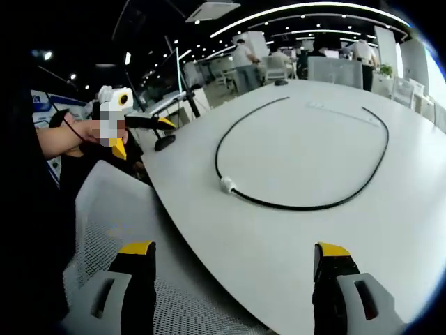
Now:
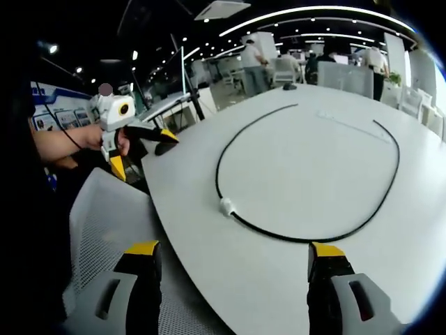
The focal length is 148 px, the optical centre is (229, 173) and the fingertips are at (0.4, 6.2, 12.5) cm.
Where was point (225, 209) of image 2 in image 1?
[226, 186]
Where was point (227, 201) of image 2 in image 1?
[227, 179]
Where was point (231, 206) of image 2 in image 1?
[231, 184]
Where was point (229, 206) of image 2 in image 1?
[229, 183]
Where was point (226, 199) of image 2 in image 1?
[226, 178]
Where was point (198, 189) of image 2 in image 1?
[198, 174]
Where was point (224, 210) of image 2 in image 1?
[224, 188]
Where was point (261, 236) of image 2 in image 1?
[261, 208]
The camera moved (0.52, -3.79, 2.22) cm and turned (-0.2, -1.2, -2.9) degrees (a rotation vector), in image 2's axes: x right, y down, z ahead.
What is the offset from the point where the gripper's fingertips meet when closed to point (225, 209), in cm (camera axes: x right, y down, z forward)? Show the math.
Match in image 1: (226, 186)
Lens distortion: small
Without the rotation = (226, 186) rotated by (0.2, 1.2, 2.9) degrees = (228, 185)
Parallax in y = 185 - 209 = -24 px
Pixels from centre = 185 - 173 = 12 px
Depth = (focal length * move down - pixels from centre * move ahead) / parallax = (148 * (-3.79) - 12 * 2.22) / (-24) = (-560.92 - 26.64) / (-24) = -587.56 / (-24) = 24.5 cm
Right of the camera = (x - centre x) * depth / focal length = (225 - 229) * 24.5 / 148 = -0.7 cm
Down from the camera = (y - centre y) * depth / focal length = (209 - 173) * 24.5 / 148 = 6.0 cm
From the fingertips = (right, down, depth) - fingertips = (-0.7, 6.0, 24.5) - (0.4, 6.2, 12.5) = (-1.1, -0.2, 12.0) cm
Would the fingertips close on that exact spot? no
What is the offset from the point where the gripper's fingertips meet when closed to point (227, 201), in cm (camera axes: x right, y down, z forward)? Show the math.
Match in image 1: (227, 179)
Lens distortion: small
Without the rotation = (227, 179) rotated by (0.2, 1.2, 2.9) degrees = (230, 178)
Parallax in y = 178 - 201 = -23 px
Pixels from centre = 178 - 173 = 5 px
Depth = (focal length * move down - pixels from centre * move ahead) / parallax = (148 * (-3.79) - 5 * 2.22) / (-23) = (-560.92 - 11.1) / (-23) = -572.02 / (-23) = 24.9 cm
Right of the camera = (x - centre x) * depth / focal length = (227 - 229) * 24.9 / 148 = -0.3 cm
Down from the camera = (y - centre y) * depth / focal length = (201 - 173) * 24.9 / 148 = 4.7 cm
From the fingertips = (right, down, depth) - fingertips = (-0.3, 4.7, 24.9) - (0.4, 6.2, 12.5) = (-0.7, -1.5, 12.4) cm
Would the fingertips close on that exact spot? no
